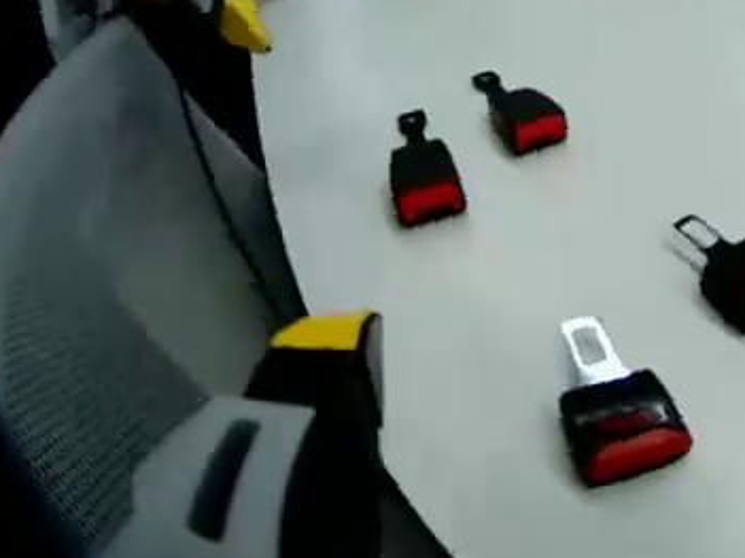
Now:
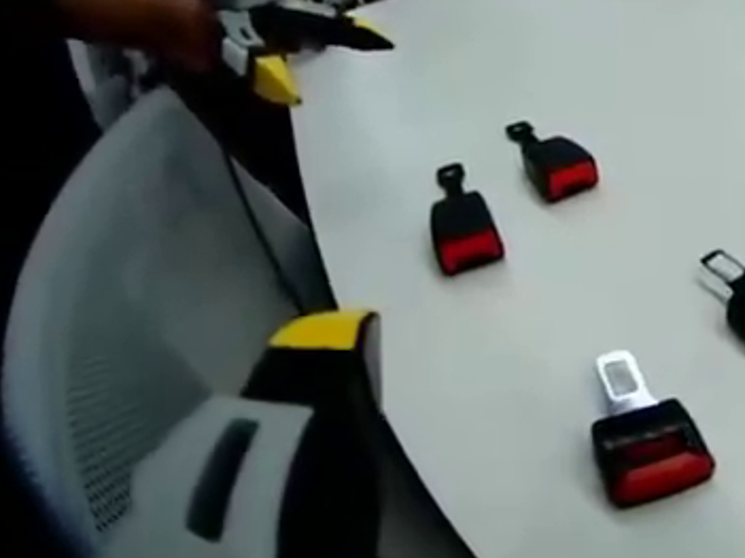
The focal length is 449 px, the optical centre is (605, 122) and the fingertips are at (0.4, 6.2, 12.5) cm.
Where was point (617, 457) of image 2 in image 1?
[588, 432]
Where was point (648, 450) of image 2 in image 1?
[622, 425]
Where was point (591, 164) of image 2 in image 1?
[560, 118]
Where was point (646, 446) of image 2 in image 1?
[620, 421]
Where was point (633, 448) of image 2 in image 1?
[606, 423]
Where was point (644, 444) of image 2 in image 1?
[618, 419]
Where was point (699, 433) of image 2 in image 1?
[675, 408]
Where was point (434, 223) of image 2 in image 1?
[393, 172]
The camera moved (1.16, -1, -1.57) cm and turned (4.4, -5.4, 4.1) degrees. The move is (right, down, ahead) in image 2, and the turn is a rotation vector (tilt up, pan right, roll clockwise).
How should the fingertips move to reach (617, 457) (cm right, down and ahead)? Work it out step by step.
Match in image 1: (588, 432)
Lens distortion: significant, but it mostly cancels in the depth
With the camera's turn undone = (588, 432) rotated by (-4.4, 5.4, -4.1) degrees = (656, 486)
Shift in x = 656 − 617 = 39 px
Pixels from centre = 656 − 605 = 51 px
Depth = (focal length × move right − pixels from centre × move ahead) ÷ shift = (449 × 1.16 − 51 × (-1.57)) ÷ 39 = (520.84 − (-80.07)) ÷ 39 = 600.91 ÷ 39 = 15.4 cm
Right of the camera ≈ 0.5 cm
Down from the camera ≈ 14.5 cm
From the fingertips = (right, down, depth) − fingertips = (0.5, 14.5, 15.4) − (0.4, 6.2, 12.5) = (0.1, 8.3, 2.9) cm
Would the fingertips close on that exact spot? no
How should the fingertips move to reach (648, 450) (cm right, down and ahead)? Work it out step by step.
Match in image 1: (622, 425)
Lens distortion: significant, but it mostly cancels in the depth
With the camera's turn undone = (622, 425) rotated by (-4.4, 5.4, -4.1) degrees = (691, 478)
Shift in x = 691 − 648 = 43 px
Pixels from centre = 691 − 605 = 86 px
Depth = (focal length × move right − pixels from centre × move ahead) ÷ shift = (449 × 1.16 − 86 × (-1.57)) ÷ 43 = (520.84 − (-135.02)) ÷ 43 = 655.86 ÷ 43 = 15.3 cm
Right of the camera ≈ 1.8 cm
Down from the camera ≈ 14.0 cm
From the fingertips = (right, down, depth) − fingertips = (1.8, 14.0, 15.3) − (0.4, 6.2, 12.5) = (1.4, 7.8, 2.8) cm
Would the fingertips close on that exact spot? no
